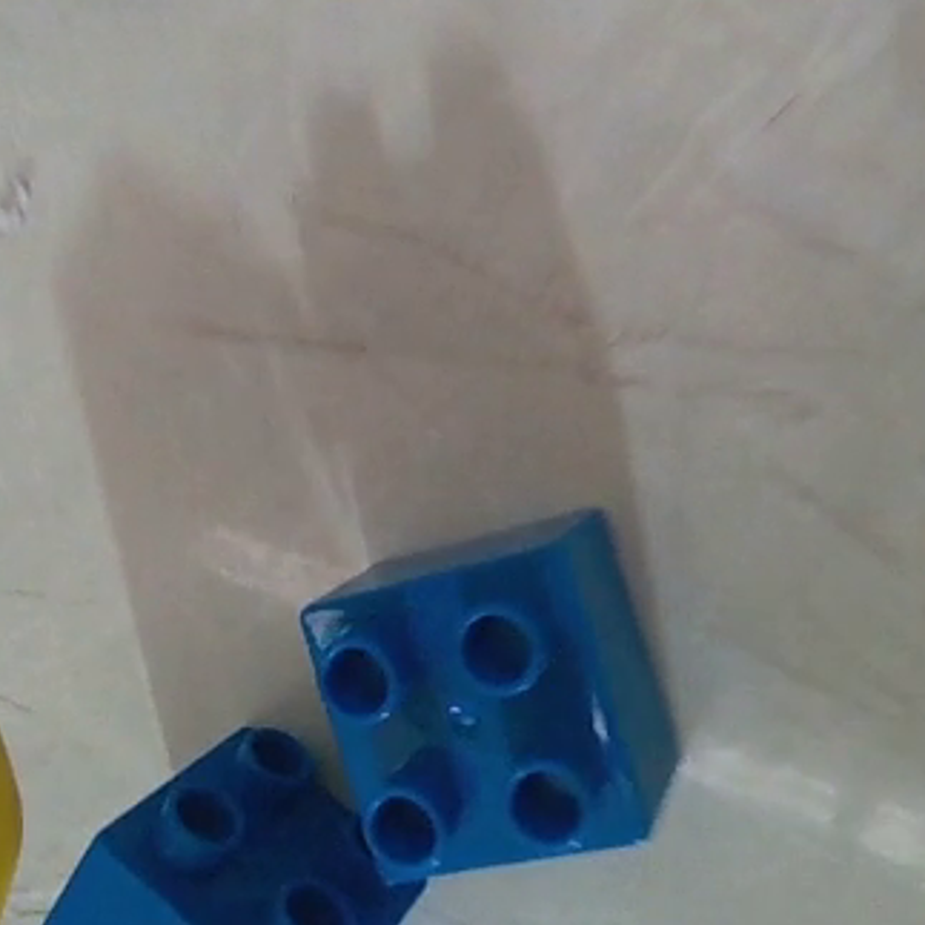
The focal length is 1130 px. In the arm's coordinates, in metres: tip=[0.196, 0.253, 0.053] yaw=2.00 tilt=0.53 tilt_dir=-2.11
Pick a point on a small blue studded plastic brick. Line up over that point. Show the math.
Small blue studded plastic brick: at (488, 677)
Spot straight below the gripper: (574, 692)
Offset right in the picture ≈ -0.008 m
Offset up in the picture ≈ 0.002 m
Picture right, in the arm's axes = (cos(yaw), sin(yaw)) = (cos(2.00), sin(2.00)) = (-0.416, 0.909)
Picture up, in the arm's axes = (-sin(yaw), cos(yaw)) = (-0.909, -0.416)
Move = offset right × picture right + offset up × picture up = -0.008 × (-0.416, 0.909) + 0.002 × (-0.909, -0.416) = (0.002, -0.008) m
New position = tip + move = (0.196, 0.253) + (0.002, -0.008) = (0.198, 0.245) m
Distance to move = √(0.002² + (-0.008)²) = 0.008 m
Already lined up (within 0.02 m)? 0.008 < 0.02, so yes
